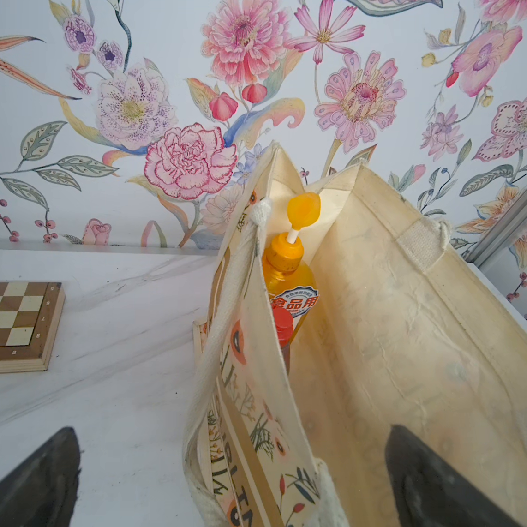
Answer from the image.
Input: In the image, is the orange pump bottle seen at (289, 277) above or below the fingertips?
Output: above
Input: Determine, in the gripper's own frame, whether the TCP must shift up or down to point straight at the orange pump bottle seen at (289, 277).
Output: down
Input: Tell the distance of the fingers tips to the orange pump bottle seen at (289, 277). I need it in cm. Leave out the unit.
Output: 22.4
